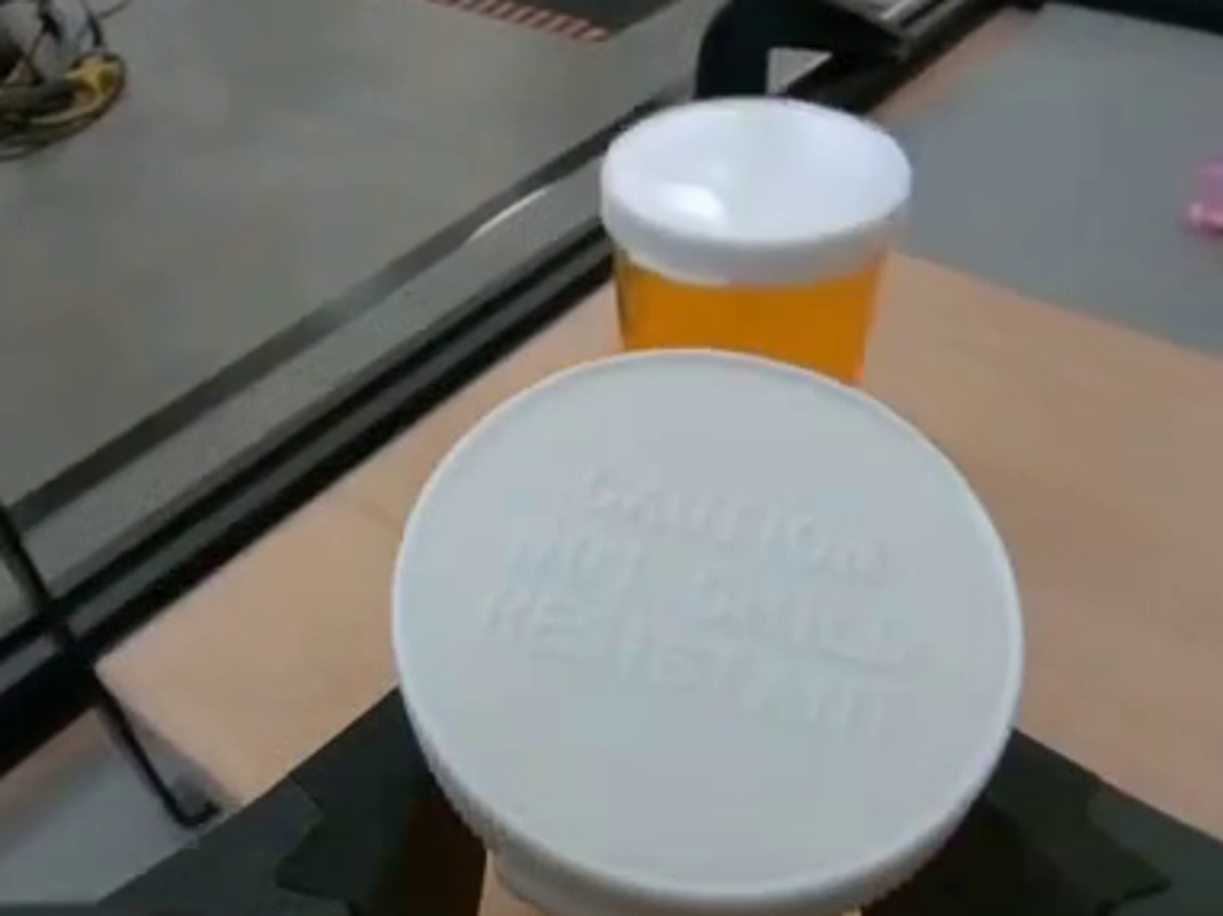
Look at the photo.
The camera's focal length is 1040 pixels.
how wide the orange bottle is? Reply in plain English.

I'd estimate 45 millimeters.

What's the depth of the orange bottle in this frame? Reply in plain English.

Around 70 millimeters.

